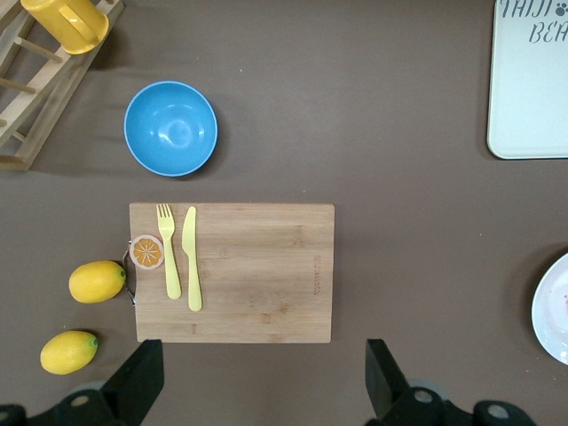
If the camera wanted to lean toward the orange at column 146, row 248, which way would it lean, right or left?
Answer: left
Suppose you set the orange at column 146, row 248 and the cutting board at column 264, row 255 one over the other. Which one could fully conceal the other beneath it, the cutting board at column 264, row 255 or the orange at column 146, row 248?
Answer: the cutting board
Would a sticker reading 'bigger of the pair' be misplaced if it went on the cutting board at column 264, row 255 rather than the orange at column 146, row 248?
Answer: no
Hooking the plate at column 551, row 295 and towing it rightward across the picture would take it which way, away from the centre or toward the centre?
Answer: away from the centre
